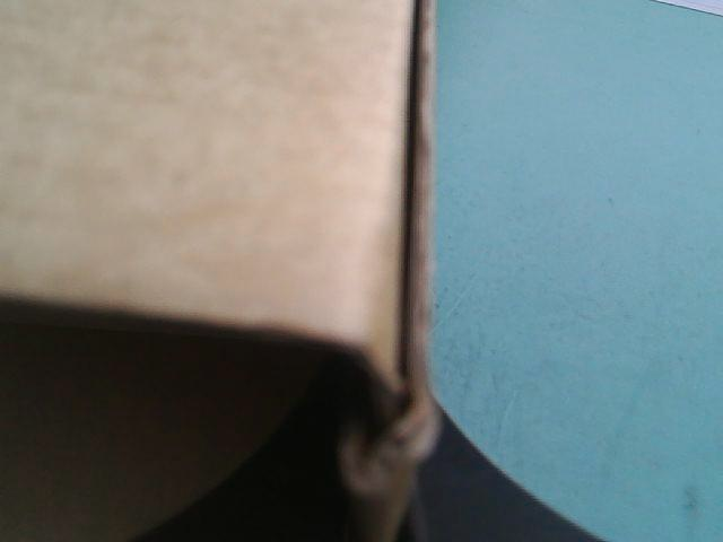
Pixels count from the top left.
Compute the depth of pixel 482,67 in camera coordinates. 35.9 centimeters
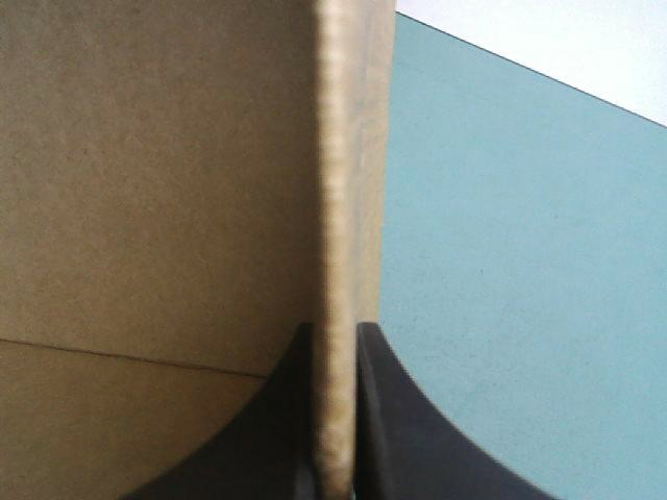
Compute the depth of pixel 436,459 in camera coordinates. 6.9 centimeters
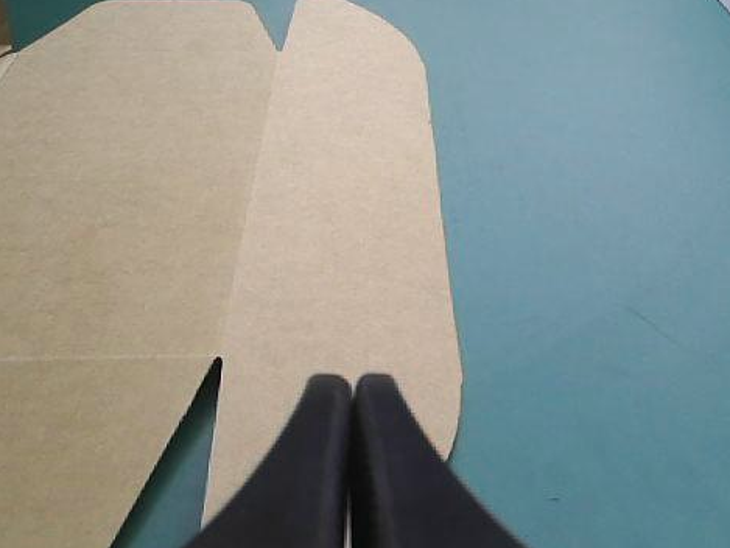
Compute the depth of pixel 203,442 in camera coordinates. 30.0 centimeters
